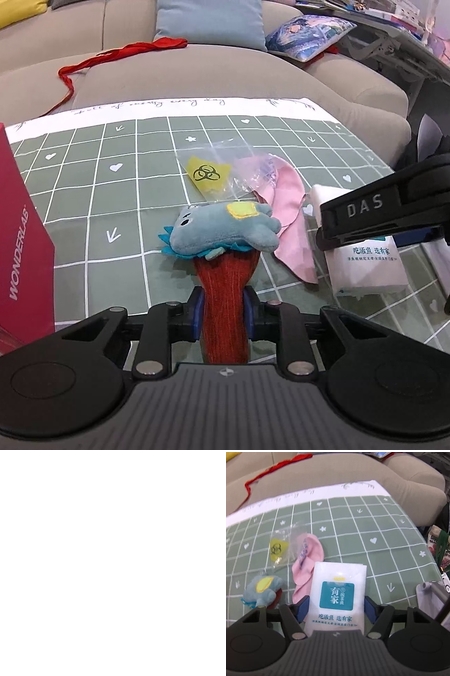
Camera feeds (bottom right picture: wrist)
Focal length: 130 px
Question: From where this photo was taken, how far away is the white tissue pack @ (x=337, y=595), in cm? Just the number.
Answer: 14.0

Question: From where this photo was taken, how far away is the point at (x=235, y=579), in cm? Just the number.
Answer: 20.1

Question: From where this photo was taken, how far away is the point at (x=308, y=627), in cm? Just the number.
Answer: 12.8

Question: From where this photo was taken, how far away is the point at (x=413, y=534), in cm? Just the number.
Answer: 24.5

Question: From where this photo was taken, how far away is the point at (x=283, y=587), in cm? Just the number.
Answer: 19.4

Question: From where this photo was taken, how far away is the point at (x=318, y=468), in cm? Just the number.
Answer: 45.0

